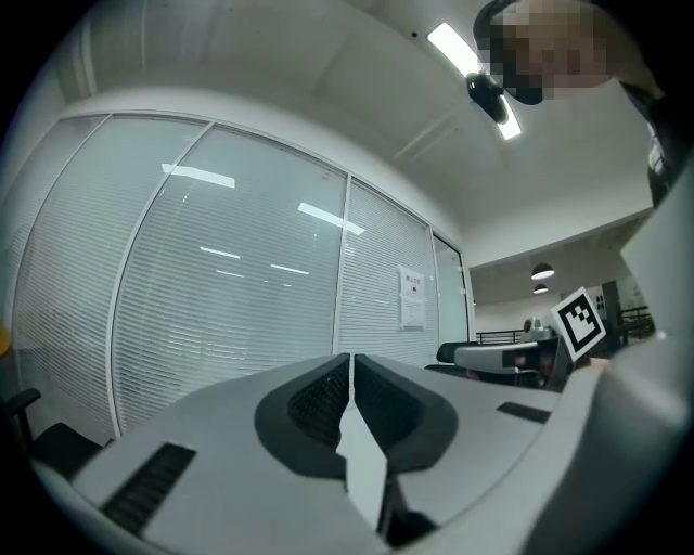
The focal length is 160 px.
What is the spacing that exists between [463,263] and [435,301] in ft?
3.659

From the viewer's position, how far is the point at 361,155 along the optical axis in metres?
1.315

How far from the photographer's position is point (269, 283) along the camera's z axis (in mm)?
719

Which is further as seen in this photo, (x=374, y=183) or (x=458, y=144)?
(x=458, y=144)

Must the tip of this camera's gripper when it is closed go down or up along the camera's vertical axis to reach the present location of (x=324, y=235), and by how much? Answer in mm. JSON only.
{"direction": "up", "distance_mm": 298}

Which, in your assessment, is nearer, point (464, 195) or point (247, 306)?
point (247, 306)

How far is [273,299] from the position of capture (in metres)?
0.715

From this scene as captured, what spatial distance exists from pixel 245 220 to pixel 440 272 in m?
1.814

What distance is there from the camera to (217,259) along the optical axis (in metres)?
0.609

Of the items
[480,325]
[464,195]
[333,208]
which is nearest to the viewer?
[333,208]

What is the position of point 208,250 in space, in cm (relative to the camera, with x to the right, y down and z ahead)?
(-61.7, -11.7, 59.1)

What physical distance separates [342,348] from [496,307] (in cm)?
619.7

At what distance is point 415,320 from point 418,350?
0.245 meters

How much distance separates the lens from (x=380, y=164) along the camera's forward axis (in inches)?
56.74

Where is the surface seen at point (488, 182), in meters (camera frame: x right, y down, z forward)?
(2.270, -1.534, 1.938)

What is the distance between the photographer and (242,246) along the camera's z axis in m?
0.680

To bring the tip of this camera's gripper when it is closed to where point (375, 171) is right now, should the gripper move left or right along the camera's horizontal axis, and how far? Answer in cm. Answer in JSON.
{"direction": "right", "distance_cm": 25.0}

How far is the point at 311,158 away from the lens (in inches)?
39.78

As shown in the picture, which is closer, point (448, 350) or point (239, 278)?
point (239, 278)

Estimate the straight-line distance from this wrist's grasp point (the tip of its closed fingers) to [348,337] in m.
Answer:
0.819

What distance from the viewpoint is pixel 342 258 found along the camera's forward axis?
3.164 feet

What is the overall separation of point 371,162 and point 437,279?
1.317 m

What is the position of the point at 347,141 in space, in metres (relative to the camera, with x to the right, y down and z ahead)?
(-0.005, -1.267, 1.265)

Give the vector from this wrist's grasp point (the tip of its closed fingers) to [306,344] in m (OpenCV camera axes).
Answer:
(-0.211, 0.273, 0.639)

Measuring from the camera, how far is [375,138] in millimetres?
1523

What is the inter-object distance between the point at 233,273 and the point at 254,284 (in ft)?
0.342

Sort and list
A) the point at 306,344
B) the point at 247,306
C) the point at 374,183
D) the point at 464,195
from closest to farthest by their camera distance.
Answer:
the point at 247,306, the point at 306,344, the point at 374,183, the point at 464,195
